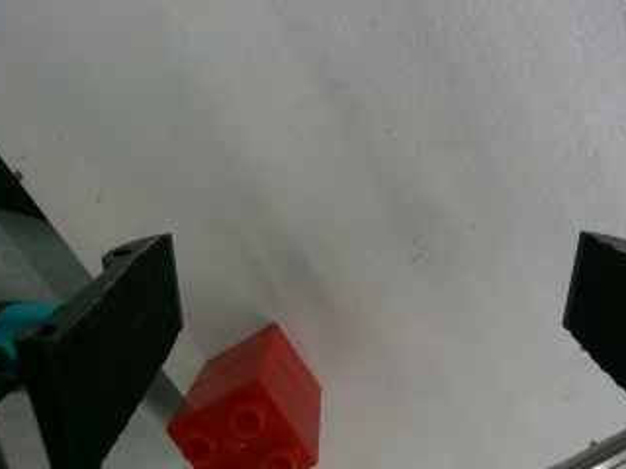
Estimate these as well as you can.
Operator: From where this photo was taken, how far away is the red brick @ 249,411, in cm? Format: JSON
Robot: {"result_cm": 11.5}
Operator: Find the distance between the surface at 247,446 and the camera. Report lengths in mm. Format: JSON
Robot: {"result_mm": 116}
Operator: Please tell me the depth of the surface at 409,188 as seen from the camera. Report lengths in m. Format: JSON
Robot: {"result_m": 0.145}
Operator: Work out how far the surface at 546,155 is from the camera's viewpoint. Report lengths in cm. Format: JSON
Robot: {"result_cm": 14.3}
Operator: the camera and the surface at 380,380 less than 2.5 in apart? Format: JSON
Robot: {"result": false}
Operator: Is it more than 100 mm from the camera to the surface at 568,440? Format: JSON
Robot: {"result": true}
